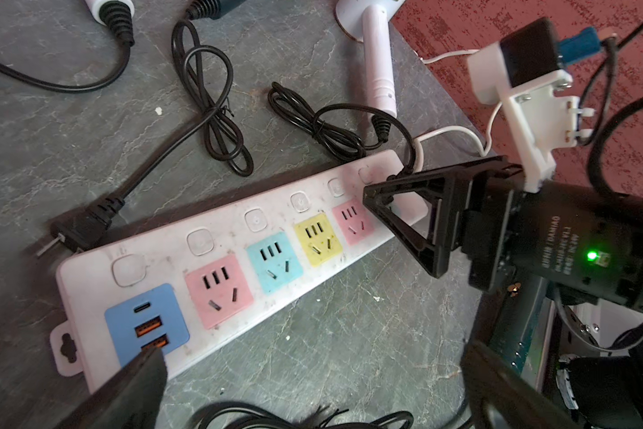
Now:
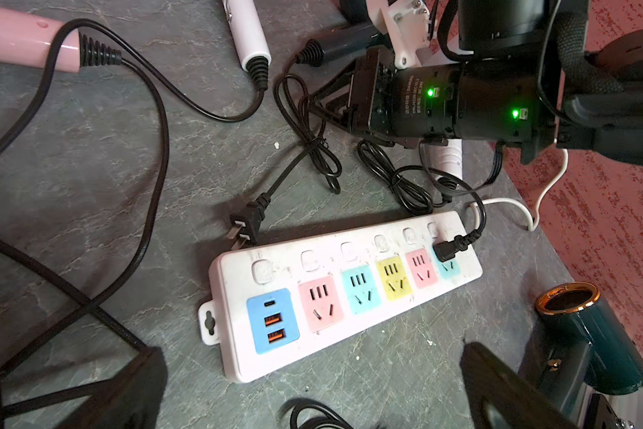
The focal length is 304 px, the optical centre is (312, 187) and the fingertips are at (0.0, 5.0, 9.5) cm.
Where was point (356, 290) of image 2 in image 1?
[268, 263]
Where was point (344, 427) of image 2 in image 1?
[272, 424]
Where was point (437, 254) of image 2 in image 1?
[370, 201]
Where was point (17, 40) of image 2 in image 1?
out of view
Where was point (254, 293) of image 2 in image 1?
[117, 300]
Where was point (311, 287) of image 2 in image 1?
[205, 274]
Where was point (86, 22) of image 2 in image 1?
out of view
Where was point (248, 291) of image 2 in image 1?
[107, 300]
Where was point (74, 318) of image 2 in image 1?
out of view
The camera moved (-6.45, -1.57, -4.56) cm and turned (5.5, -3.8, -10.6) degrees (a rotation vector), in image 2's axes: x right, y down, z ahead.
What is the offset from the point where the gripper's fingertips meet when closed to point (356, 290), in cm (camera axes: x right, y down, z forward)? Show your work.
In image 1: (268, 263)
Lens distortion: small
Without the rotation = (268, 263) rotated by (-5.5, 3.8, 10.6) degrees = (271, 286)
Shift in x = 271 - 356 = -85 px
Pixels from centre = 271 - 312 = -41 px
Depth = (focal length * move right - pixels from centre * move ahead) / shift = (304 * (-6.45) - (-41) * (-4.56)) / (-85) = (-1960.8 - 186.96) / (-85) = -2147.76 / (-85) = 25.3 cm
Right of the camera: about 3.6 cm
Down from the camera: about 8.0 cm
From the fingertips = (right, down, depth) - fingertips = (3.6, 8.0, 25.3) - (0.0, 5.0, 9.5) = (3.6, 3.0, 15.8) cm
Between the fingers? no
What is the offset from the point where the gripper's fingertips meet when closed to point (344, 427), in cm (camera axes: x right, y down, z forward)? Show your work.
In image 1: (272, 424)
Lens distortion: small
Without the rotation = (272, 424) rotated by (-5.5, 3.8, 10.6) degrees = (241, 461)
Shift in x = 241 - 344 = -103 px
Pixels from centre = 241 - 312 = -71 px
Depth = (focal length * move right - pixels from centre * move ahead) / shift = (304 * (-6.45) - (-71) * (-4.56)) / (-103) = (-1960.8 - 323.76) / (-103) = -2284.56 / (-103) = 22.2 cm
Right of the camera: about 2.3 cm
Down from the camera: about 16.5 cm
From the fingertips = (right, down, depth) - fingertips = (2.3, 16.5, 22.2) - (0.0, 5.0, 9.5) = (2.3, 11.5, 12.7) cm
Between the fingers? no
